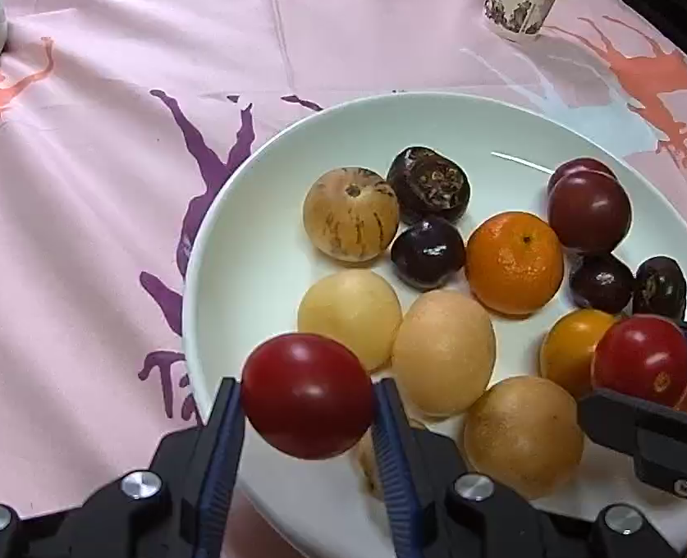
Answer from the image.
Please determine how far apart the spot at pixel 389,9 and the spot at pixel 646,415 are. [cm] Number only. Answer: 39.1
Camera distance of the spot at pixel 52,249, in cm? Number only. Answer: 22.0
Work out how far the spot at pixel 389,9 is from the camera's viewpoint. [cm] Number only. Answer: 39.1
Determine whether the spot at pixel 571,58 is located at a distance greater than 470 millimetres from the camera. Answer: no
